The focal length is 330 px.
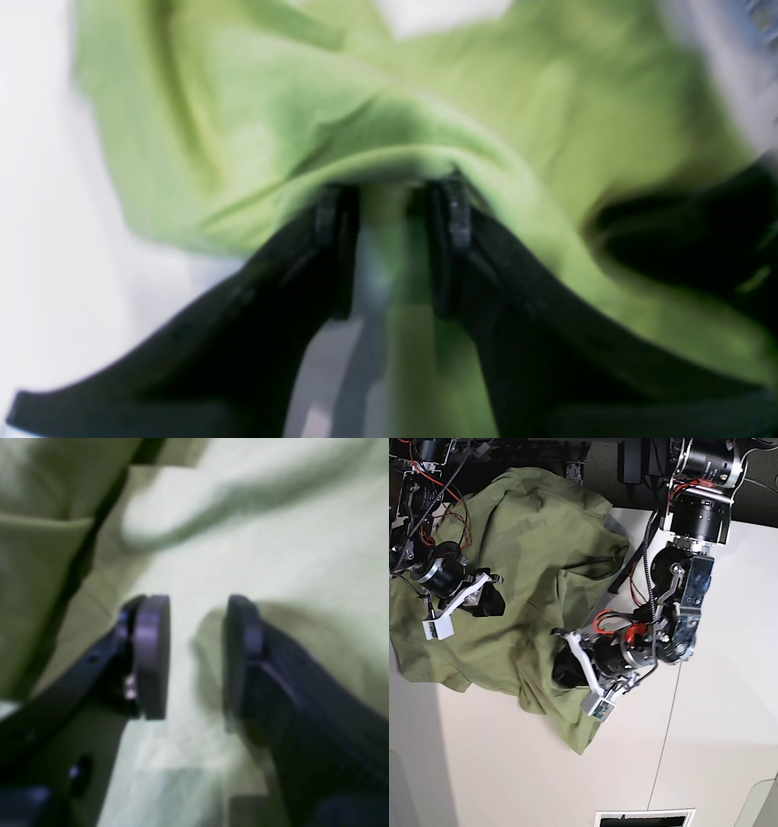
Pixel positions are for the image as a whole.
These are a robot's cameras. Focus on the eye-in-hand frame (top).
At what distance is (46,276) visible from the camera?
118mm

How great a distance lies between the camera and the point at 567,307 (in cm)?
6.3

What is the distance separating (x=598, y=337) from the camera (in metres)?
0.056

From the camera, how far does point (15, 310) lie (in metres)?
0.116

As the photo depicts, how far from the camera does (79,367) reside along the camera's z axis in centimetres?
11.8

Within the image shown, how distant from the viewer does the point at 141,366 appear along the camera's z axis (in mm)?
51

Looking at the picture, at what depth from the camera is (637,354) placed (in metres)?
0.053

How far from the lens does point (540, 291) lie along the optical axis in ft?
0.218
